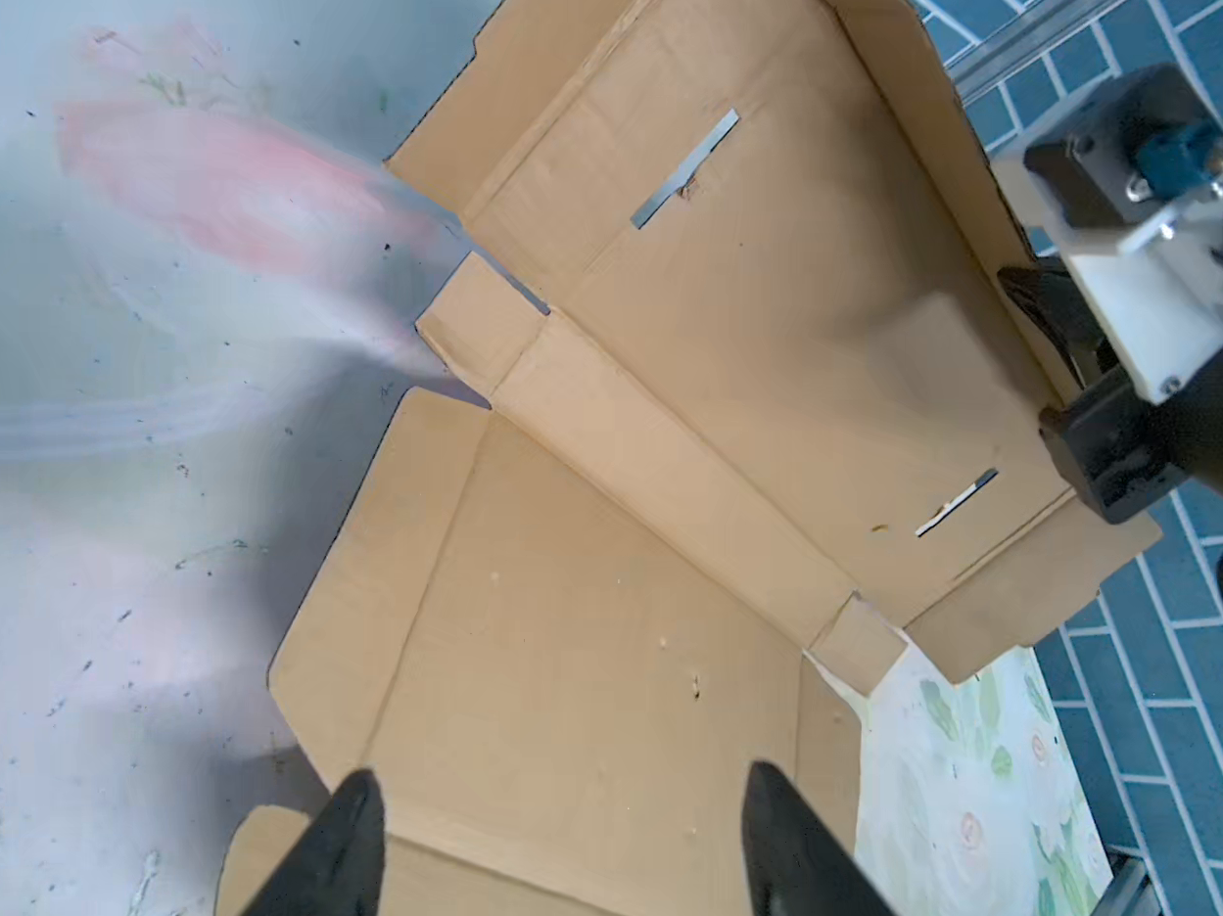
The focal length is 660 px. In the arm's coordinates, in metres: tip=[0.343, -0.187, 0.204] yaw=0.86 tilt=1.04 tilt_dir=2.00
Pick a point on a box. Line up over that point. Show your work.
Box: at (769, 370)
Going straight down, the gripper lands at: (231, 766)
Gap right in the picture ≈ 0.193 m
Gap up in the picture ≈ 0.161 m
Picture right, in the arm's axes = (cos(yaw), sin(yaw)) = (cos(0.86), sin(0.86)) = (0.652, 0.758)
Picture up, in the arm's axes = (-sin(yaw), cos(yaw)) = (-0.758, 0.652)
Move = gap right * picture right + gap up * picture up = 0.193 * (0.652, 0.758) + 0.161 * (-0.758, 0.652) = (0.004, 0.251) m
Target = tip + move = (0.343, -0.187) + (0.004, 0.251) = (0.347, 0.064) m
Length of the move = sqrt(0.004^2 + 0.251^2) = 0.251 m
Lined up before moving (within 0.02 m)? 0.251 >= 0.02, so no
